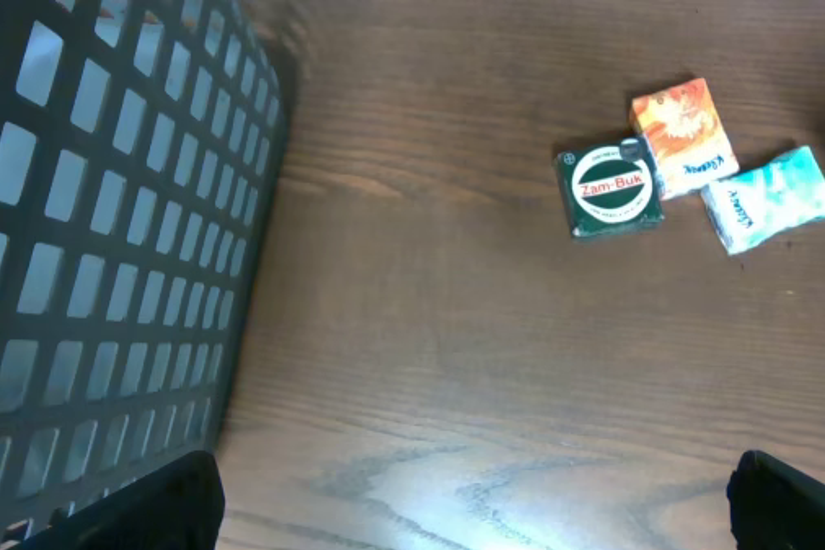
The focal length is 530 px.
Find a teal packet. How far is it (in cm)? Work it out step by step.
Position in the image: (776, 196)
Edges: (714, 223), (822, 178)
Size in the image = √((822 - 714)² + (223 - 178)²) = 117 px
True size ≈ 7.6 cm
Distance = focal length · true size / size in the image = 530 · 7.6 / 117 = 34.4 cm
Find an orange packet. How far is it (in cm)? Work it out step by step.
Position in the image: (674, 115)
Edges: (664, 90), (701, 186)
Size in the image = √((701 - 664)² + (186 - 90)²) = 103 px
True size ≈ 7.4 cm
Distance = focal length · true size / size in the image = 530 · 7.4 / 103 = 38.1 cm
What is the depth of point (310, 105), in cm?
42.0
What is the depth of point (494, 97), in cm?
41.1
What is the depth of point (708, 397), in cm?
37.4
